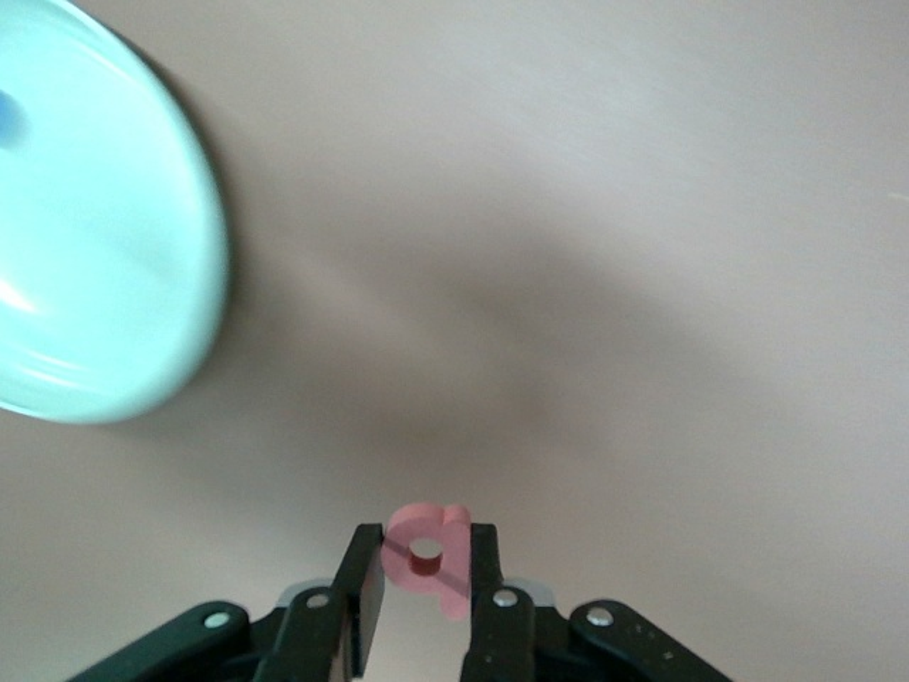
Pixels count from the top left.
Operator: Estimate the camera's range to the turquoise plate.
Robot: roughly 10.6 in
